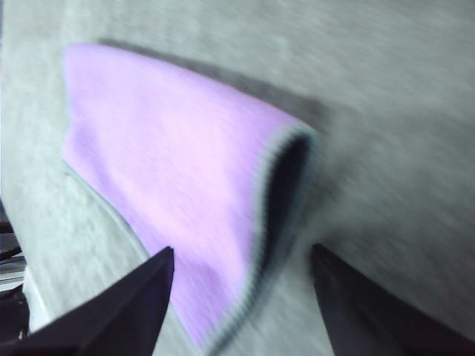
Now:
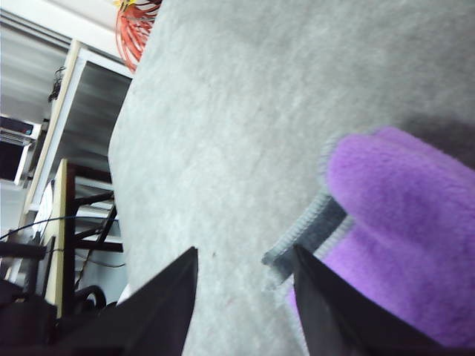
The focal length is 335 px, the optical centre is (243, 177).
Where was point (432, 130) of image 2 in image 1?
[105, 39]
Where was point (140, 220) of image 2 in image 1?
[21, 207]
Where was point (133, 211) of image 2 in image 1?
[16, 206]
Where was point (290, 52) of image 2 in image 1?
[62, 32]
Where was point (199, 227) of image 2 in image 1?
[48, 176]
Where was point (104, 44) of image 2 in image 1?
out of view
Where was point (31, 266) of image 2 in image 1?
out of view
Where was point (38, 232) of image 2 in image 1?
out of view
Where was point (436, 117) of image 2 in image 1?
[105, 32]
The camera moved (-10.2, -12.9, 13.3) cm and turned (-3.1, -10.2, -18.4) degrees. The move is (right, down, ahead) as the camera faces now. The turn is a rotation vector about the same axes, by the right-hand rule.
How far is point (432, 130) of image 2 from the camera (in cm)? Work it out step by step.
Match in image 1: (105, 39)
Lens distortion: small
Corrected for the turn = (105, 39) rotated by (3.1, 10.2, 18.4) degrees = (218, -3)
Parallax in x = 218 - 432 = -214 px
Pixels from centre = 218 - 243 = -25 px
Depth = (focal length * move right - pixels from centre * move ahead) / parallax = (335 * (-10.2) - (-25) * 13.3) / (-214) = (-3417 - (-332.5)) / (-214) = -3084.5 / (-214) = 14.4 cm
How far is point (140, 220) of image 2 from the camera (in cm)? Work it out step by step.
Match in image 1: (21, 207)
Lens distortion: small
Corrected for the turn = (21, 207) rotated by (3.1, 10.2, 18.4) degrees = (102, 131)
Parallax in y = 131 - 220 = -89 px
Pixels from centre = 131 - 177 = -46 px
Depth = (focal length * move down - pixels from centre * move ahead) / parallax = (335 * (-12.9) - (-46) * 13.3) / (-89) = (-4321.5 - (-611.8)) / (-89) = -3709.7 / (-89) = 41.7 cm
